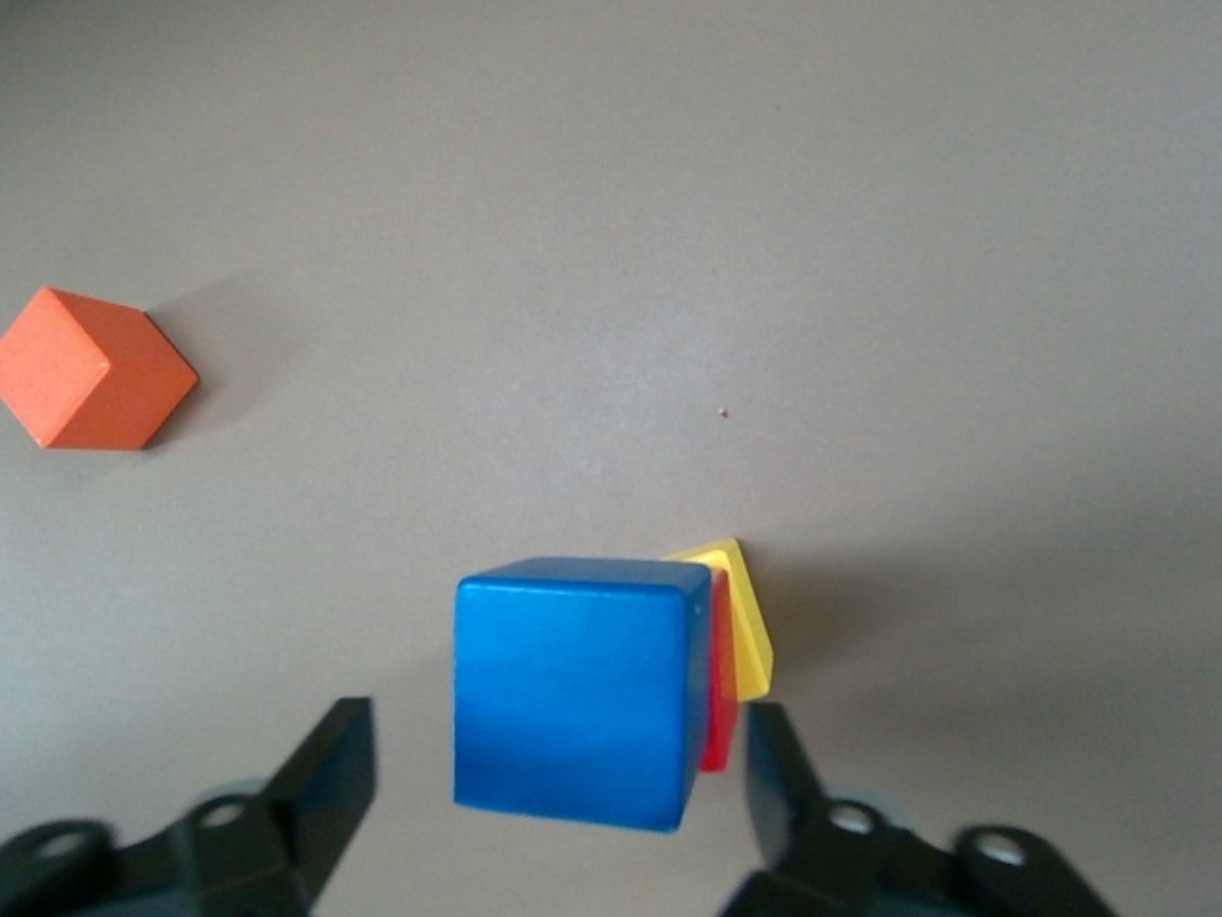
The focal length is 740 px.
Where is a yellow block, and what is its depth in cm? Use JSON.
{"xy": [753, 660], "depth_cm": 23.5}
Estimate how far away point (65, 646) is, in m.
0.370
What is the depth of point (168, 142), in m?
0.360
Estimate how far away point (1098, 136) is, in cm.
26.4
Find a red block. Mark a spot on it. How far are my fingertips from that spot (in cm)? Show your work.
Where the fingertips would meet: pixel (567, 730), depth: about 16.4 cm
Red block: pixel (90, 373), depth: about 30.9 cm
Forward = object depth - fingertip depth = 30.9 - 16.4 = 14.5 cm
Right of the fingertips: about -21.1 cm
Down from the fingertips: about -9.7 cm
Distance = sqrt(forward^2 + right^2 + down^2) = sqrt(14.5^2 + (-21.1)^2 + (-9.7)^2) = 27.4 cm
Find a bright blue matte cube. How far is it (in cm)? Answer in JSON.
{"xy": [579, 654], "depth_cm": 13.8}
